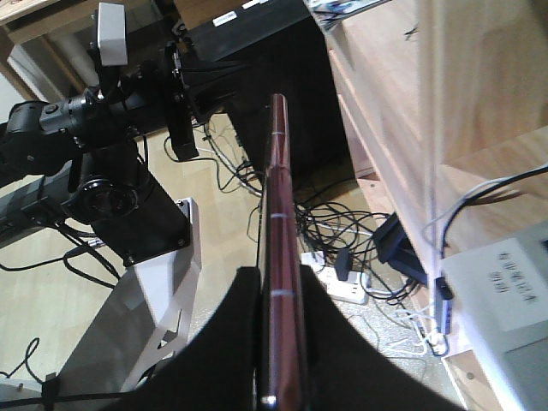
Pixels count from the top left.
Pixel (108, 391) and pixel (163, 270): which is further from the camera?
Pixel (163, 270).

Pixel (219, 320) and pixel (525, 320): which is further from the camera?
Pixel (525, 320).

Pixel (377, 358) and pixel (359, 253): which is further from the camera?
Pixel (359, 253).

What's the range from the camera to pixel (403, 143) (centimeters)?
54.0 centimeters.

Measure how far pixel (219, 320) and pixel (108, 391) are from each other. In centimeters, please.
46.5 centimeters.

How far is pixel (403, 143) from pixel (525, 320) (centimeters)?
27.7 centimeters.

